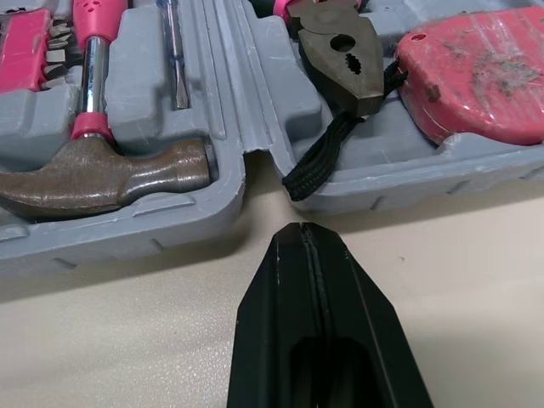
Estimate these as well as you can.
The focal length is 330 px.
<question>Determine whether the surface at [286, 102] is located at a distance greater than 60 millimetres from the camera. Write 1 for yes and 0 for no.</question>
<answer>1</answer>
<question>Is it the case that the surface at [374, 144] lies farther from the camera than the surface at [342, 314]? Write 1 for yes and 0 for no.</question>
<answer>1</answer>
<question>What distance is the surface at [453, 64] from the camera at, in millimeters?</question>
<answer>The range from the camera to the surface at [453, 64] is 105 millimetres.</answer>
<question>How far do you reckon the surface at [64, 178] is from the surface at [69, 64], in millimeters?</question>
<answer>The actual distance between the surface at [64, 178] and the surface at [69, 64] is close to 62 millimetres.</answer>
